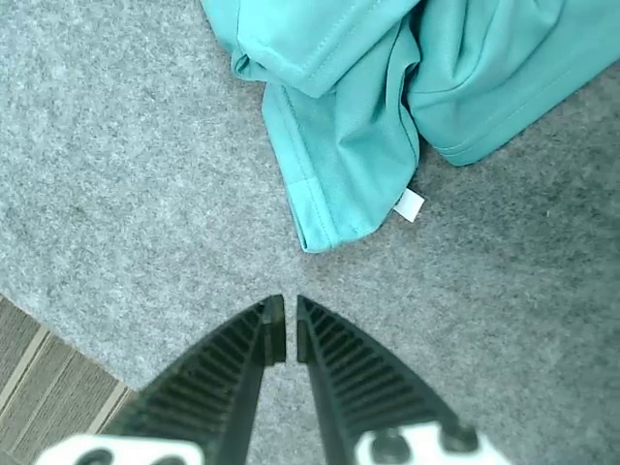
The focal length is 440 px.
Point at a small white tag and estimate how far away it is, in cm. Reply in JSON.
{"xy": [408, 207], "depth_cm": 22.5}
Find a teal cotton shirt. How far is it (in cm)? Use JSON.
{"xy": [362, 75], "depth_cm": 19.7}
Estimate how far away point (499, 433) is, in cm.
24.6
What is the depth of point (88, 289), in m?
0.271
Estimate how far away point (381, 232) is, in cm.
24.1
